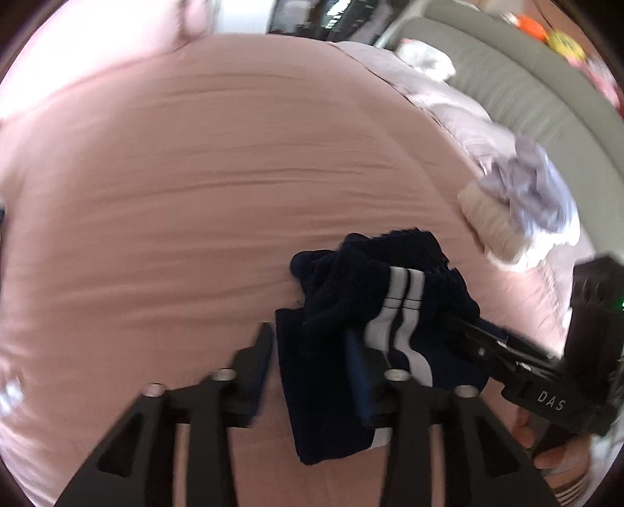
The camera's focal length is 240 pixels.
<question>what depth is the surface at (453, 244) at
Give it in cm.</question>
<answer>22.5 cm</answer>
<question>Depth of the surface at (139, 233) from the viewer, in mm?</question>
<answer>141 mm</answer>
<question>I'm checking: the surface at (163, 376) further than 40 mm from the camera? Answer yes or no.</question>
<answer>yes</answer>
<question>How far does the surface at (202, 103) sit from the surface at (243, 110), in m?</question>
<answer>0.059 m</answer>
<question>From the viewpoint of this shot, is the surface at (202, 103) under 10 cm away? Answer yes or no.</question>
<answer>no</answer>
